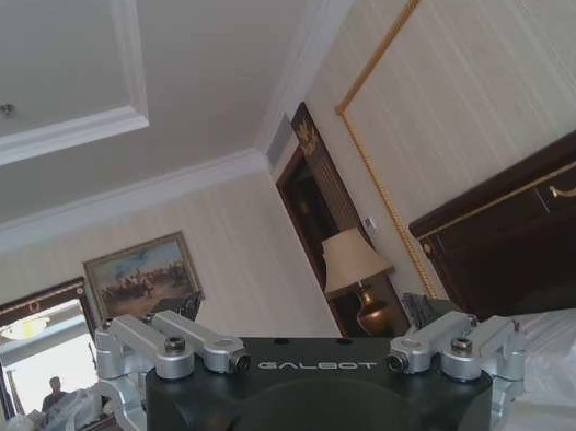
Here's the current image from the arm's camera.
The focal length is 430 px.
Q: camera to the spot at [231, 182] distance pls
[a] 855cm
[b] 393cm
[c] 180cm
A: [b] 393cm
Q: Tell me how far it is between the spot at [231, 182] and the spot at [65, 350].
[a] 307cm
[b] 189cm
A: [b] 189cm
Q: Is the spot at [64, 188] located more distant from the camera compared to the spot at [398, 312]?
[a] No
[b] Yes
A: [b] Yes
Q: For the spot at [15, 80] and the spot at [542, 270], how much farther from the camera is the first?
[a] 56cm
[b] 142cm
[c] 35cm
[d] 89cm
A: [a] 56cm
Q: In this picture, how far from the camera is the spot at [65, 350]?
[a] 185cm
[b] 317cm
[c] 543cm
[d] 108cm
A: [b] 317cm
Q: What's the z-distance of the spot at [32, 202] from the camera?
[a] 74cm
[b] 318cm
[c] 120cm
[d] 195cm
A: [b] 318cm
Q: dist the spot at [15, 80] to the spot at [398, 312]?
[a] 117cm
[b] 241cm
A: [b] 241cm
